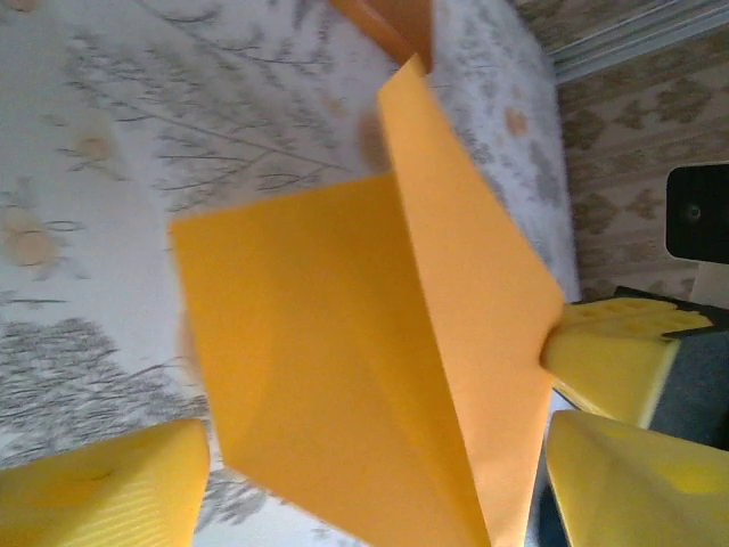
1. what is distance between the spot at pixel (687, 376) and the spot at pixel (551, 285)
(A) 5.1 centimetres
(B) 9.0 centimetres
A
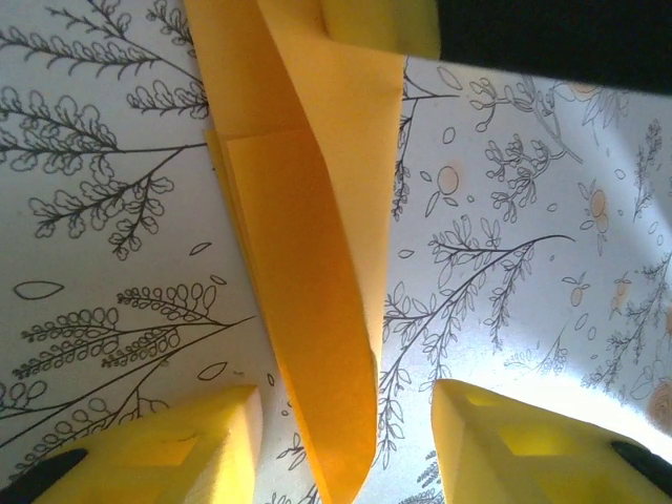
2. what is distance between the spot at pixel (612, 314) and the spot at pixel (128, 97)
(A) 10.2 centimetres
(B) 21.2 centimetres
B
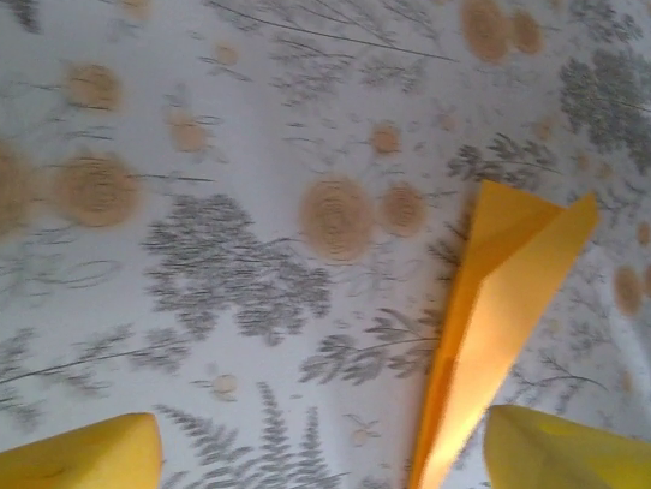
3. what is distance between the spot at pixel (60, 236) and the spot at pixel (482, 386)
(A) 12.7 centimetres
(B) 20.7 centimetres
B
